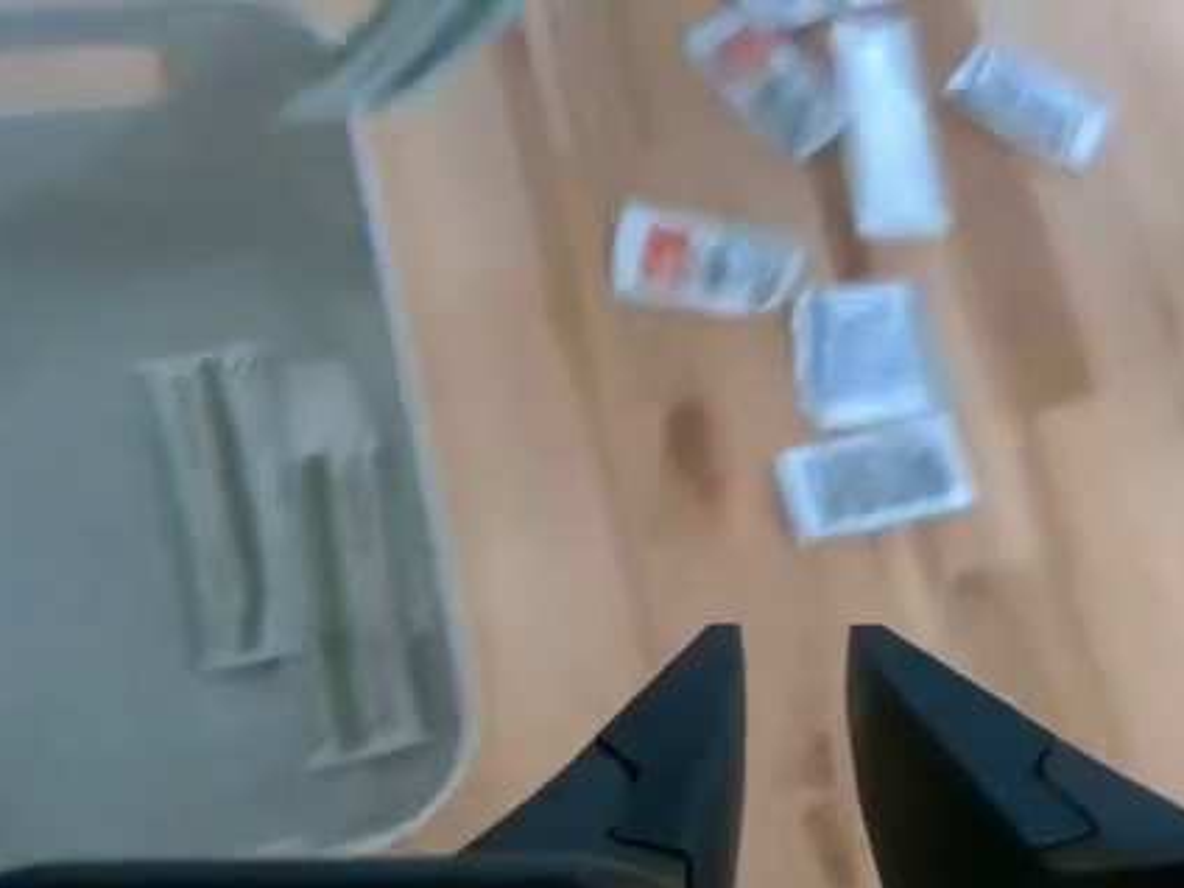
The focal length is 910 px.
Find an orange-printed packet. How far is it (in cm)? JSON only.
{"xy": [693, 263], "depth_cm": 30.4}
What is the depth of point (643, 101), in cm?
31.4
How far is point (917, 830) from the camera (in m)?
0.079
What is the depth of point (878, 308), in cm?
31.4
